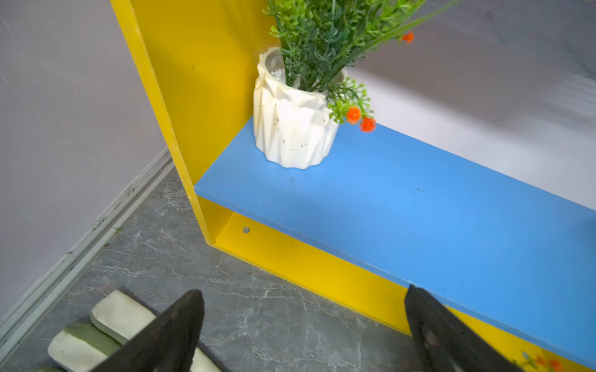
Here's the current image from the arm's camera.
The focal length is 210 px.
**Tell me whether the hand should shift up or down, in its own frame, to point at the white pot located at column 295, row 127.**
Up.

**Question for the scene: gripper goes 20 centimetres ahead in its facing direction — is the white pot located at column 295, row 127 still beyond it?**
Nope.

